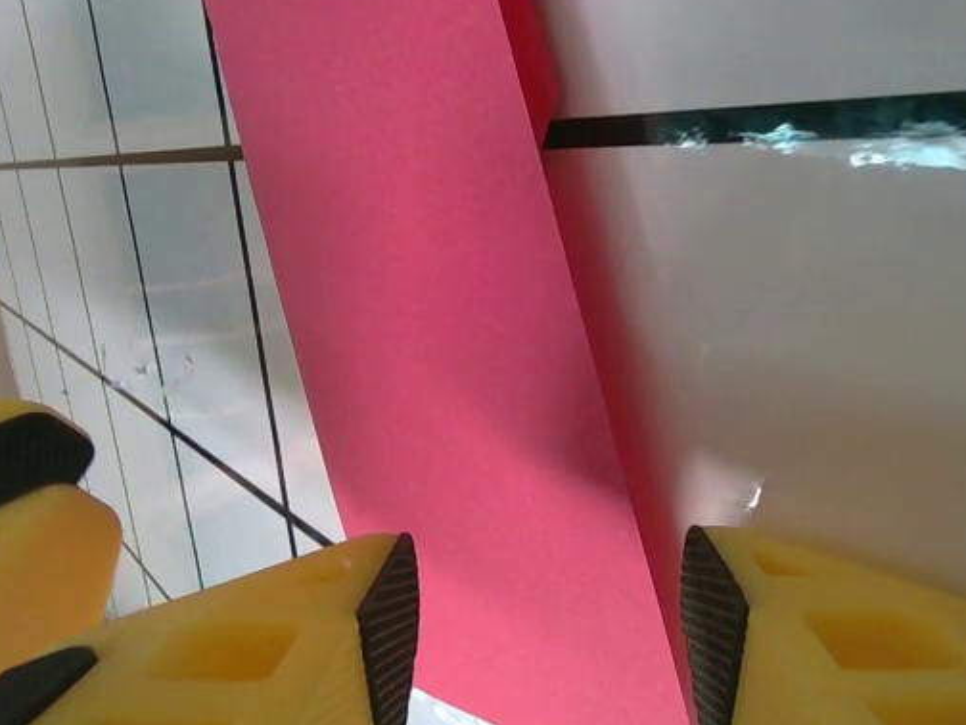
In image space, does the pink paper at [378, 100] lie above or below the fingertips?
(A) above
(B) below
A
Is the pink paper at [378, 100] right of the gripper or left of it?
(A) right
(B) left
B
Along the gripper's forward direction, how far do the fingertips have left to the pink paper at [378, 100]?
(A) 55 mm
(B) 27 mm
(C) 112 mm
A
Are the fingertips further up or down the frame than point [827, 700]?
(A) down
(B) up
B
